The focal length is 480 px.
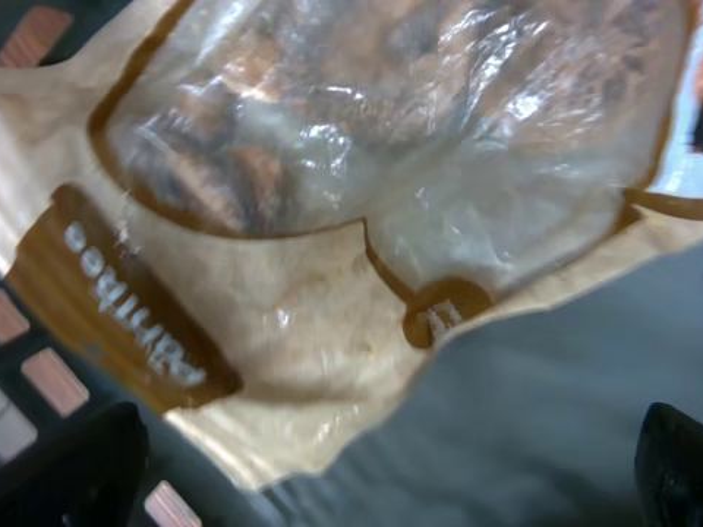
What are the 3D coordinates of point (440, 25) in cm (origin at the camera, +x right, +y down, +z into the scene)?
(2.0, -5.4, 10.6)

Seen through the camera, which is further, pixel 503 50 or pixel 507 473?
pixel 507 473

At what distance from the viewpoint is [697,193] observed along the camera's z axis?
0.114 meters

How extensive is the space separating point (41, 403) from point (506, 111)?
18.7 cm

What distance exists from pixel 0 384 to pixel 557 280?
0.189 m

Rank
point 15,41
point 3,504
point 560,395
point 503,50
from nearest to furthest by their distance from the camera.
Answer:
point 3,504, point 503,50, point 15,41, point 560,395

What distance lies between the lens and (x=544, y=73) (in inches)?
4.29

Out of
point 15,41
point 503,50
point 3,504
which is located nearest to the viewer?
point 3,504

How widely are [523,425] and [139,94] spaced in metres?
0.160

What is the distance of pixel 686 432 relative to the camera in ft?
0.240

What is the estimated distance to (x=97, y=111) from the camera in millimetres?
125

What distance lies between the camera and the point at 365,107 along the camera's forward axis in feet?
0.375

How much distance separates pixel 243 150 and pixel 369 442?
0.409 ft

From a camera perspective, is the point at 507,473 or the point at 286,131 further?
the point at 507,473

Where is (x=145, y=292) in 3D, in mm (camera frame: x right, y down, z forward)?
(-55, 8, 129)

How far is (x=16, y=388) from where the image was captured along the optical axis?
17.4 cm

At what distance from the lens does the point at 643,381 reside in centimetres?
15.0

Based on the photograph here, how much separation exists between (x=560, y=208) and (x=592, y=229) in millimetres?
11

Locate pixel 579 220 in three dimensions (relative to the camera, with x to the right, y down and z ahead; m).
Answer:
(0.057, -0.011, 0.117)

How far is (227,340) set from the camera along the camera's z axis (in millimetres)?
132

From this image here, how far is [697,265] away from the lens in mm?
135

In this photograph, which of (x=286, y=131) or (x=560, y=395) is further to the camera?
(x=560, y=395)
